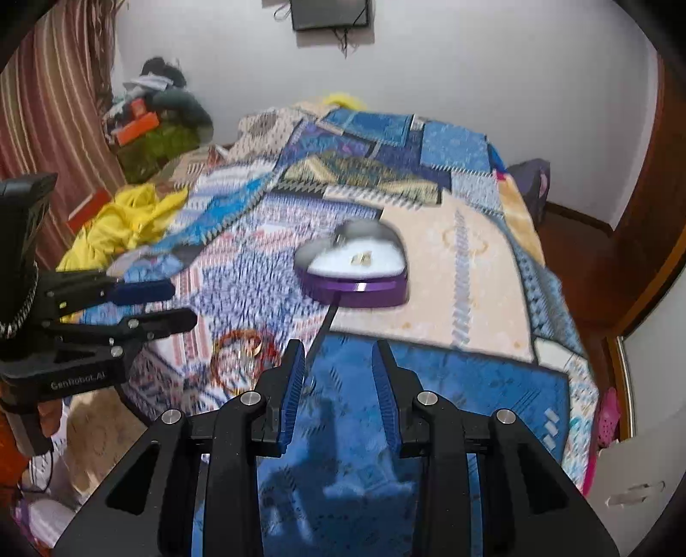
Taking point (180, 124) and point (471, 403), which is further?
point (180, 124)

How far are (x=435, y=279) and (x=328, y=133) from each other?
1.793 ft

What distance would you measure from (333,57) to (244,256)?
53.97 inches

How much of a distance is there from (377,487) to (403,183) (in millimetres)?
363

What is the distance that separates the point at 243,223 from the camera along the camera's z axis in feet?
1.044

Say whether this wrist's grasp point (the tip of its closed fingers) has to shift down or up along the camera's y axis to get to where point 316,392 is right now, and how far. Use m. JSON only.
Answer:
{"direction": "down", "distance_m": 0.036}

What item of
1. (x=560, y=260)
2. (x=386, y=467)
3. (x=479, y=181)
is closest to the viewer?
(x=386, y=467)

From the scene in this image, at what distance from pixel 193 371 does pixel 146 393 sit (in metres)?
0.045

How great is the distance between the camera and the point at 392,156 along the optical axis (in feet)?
2.034

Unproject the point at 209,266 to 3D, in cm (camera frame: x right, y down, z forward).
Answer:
(-13.5, -1.8, 26.5)

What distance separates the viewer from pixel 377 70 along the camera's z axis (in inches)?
40.39

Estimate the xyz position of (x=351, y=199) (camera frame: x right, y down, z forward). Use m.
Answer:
(0.023, -0.112, 0.339)

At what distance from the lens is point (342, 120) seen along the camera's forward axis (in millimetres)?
695

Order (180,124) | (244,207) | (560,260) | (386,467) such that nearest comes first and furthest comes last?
(386,467)
(244,207)
(560,260)
(180,124)

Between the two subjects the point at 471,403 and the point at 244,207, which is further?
the point at 244,207

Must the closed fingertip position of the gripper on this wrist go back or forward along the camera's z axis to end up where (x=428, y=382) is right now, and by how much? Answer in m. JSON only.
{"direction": "forward", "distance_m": 0.024}

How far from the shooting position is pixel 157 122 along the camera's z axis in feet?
3.559

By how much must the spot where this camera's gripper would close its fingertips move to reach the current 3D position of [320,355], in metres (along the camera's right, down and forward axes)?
(-0.011, 0.016, 0.058)

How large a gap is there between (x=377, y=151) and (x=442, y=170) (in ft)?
0.588

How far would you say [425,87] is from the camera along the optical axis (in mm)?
1034

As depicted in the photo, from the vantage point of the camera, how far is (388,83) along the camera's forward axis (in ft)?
3.515

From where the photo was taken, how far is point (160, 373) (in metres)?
0.167

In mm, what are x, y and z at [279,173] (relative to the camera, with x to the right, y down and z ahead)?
(-85, -173, 387)

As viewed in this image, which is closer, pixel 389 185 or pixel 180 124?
pixel 389 185

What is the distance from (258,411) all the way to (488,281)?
0.221 metres

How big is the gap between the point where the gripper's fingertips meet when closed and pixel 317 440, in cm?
6.0

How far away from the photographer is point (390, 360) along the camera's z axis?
0.337ft
